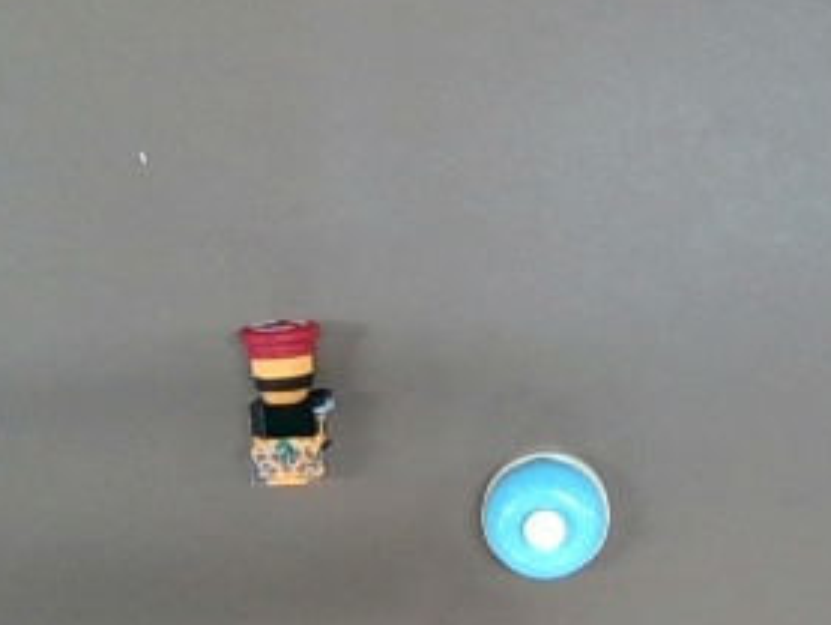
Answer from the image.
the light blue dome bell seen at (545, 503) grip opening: 0.061 m
